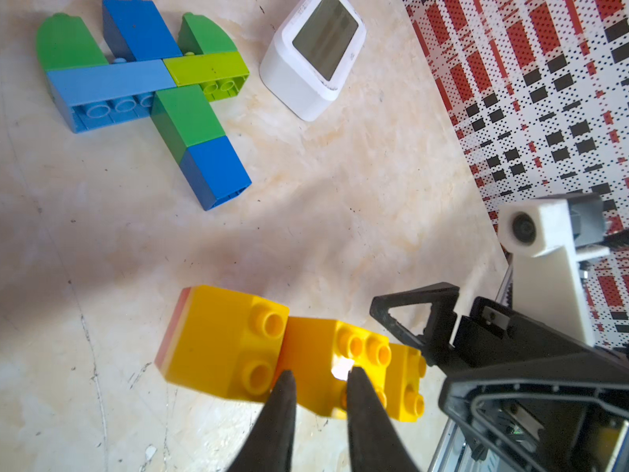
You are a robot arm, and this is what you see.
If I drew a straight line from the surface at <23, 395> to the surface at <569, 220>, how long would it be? Best guess: 311 mm.
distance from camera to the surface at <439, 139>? It's roughly 474 mm from the lens.
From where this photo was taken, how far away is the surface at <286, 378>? Approximately 89 mm.
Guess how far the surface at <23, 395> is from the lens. Depth: 143 mm.
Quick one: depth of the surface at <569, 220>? Around 148 mm.
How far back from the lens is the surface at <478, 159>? Approximately 558 mm.
